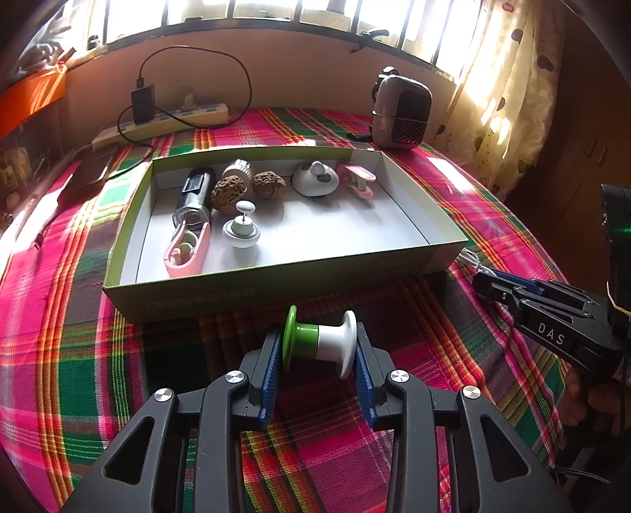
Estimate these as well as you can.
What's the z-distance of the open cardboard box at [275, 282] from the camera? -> 0.124m.
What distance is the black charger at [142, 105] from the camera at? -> 0.260m.
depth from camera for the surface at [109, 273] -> 0.093m.
